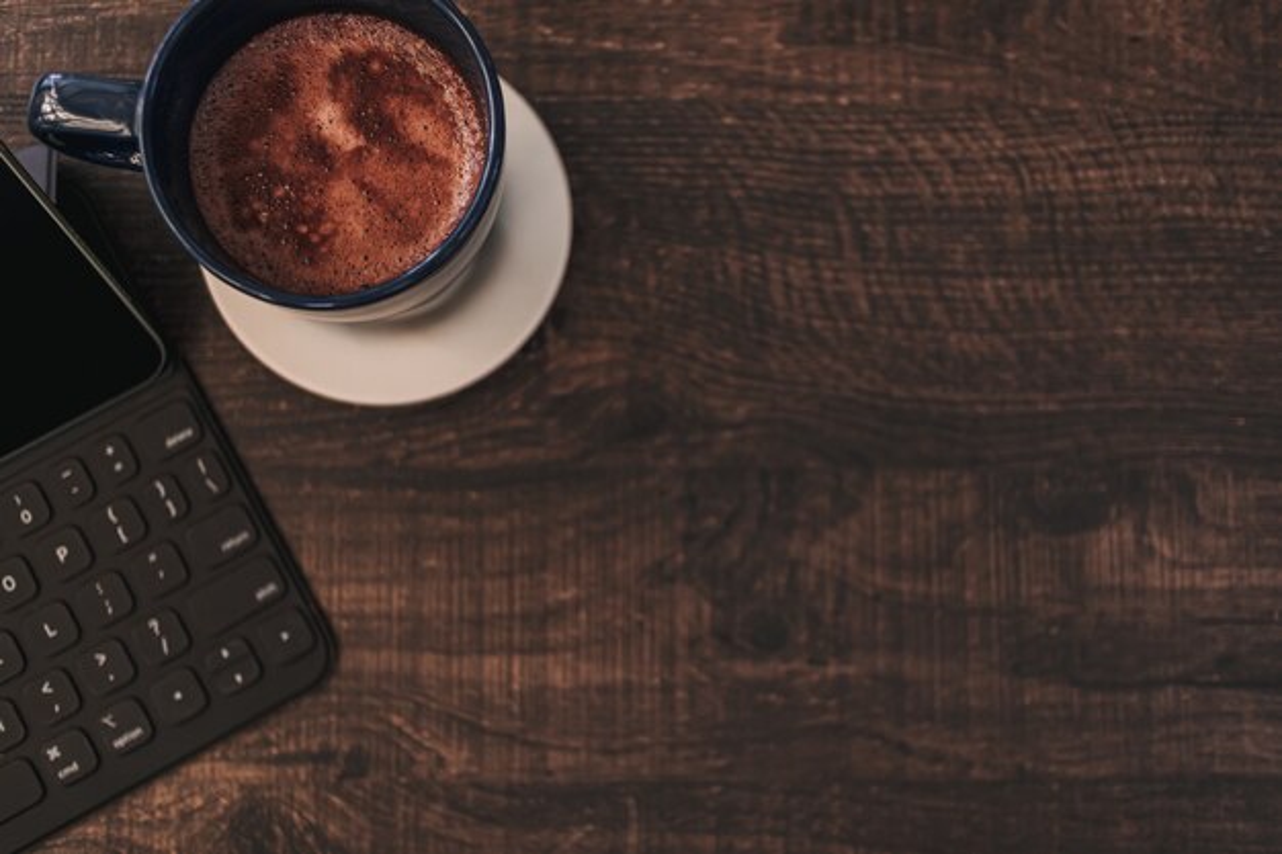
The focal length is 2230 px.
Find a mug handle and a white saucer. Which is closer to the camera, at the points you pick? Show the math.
Mug handle: at (87, 117), depth: about 64.3 cm
White saucer: at (451, 324), depth: about 70.8 cm
Comparison: 64.3 < 70.8
Closer to the camera: mug handle
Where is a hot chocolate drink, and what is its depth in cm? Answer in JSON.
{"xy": [336, 152], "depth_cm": 67.2}
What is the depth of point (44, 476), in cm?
71.7
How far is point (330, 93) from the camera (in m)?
0.674
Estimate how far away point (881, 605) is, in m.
0.721
